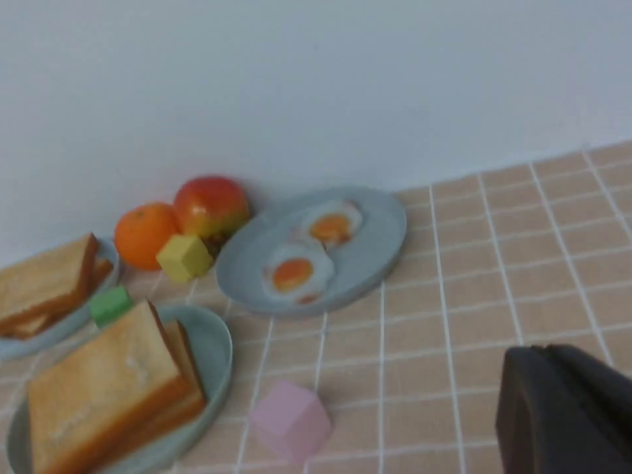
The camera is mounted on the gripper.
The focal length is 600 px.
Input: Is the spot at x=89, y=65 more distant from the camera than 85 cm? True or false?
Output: false
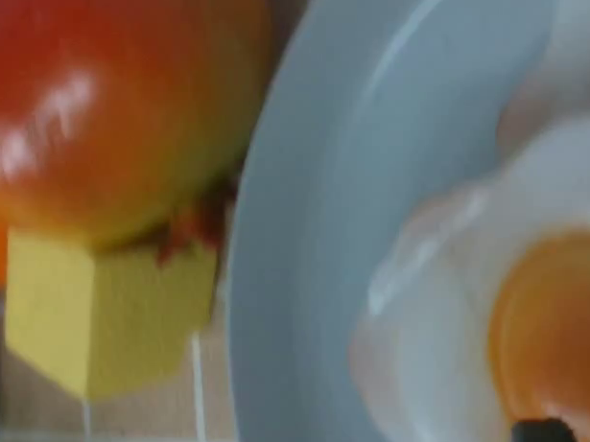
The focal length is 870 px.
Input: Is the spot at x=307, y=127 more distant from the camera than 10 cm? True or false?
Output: true
